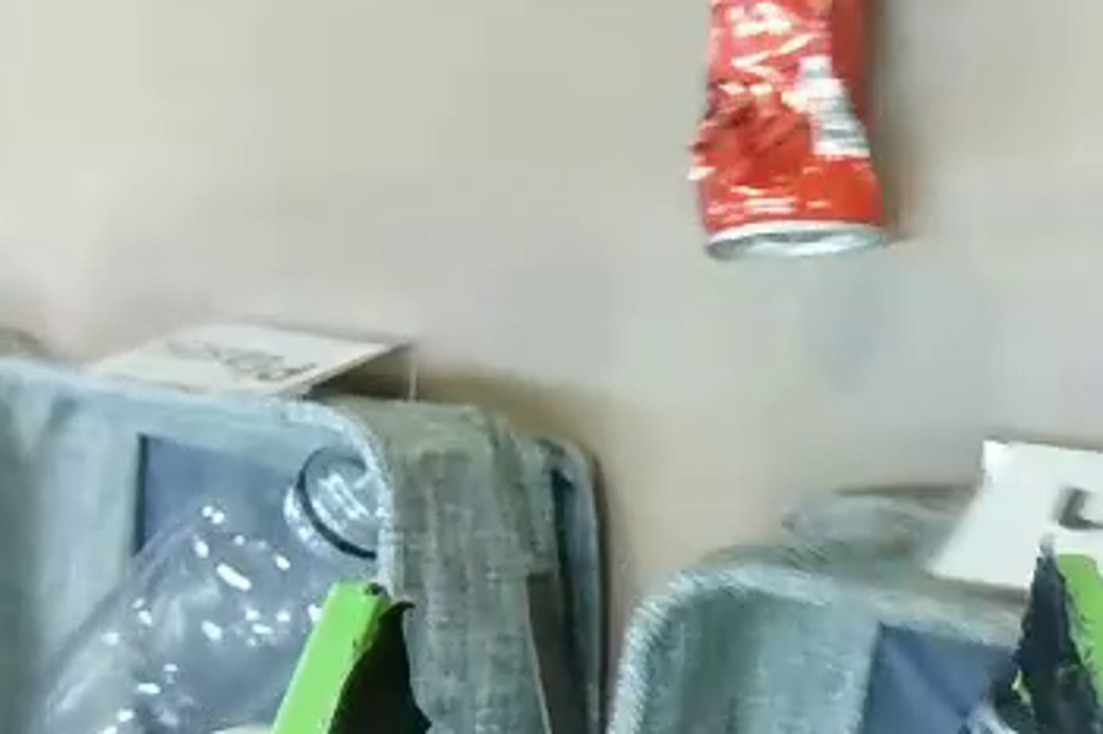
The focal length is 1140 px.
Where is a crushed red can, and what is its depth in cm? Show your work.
Location: (783, 171)
Opposite edges: (709, 43), (863, 30)
Size in pixels = sqrt((863 - 709)^2 + (43 - 30)^2) = 155 px
Actual size ≈ 4.3 cm
Depth = focal length * actual size / size in pixels = 1140 * 4.3 / 155 = 31.6 cm
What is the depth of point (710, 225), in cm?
30.6
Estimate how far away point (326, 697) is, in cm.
11.3
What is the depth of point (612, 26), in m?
0.370
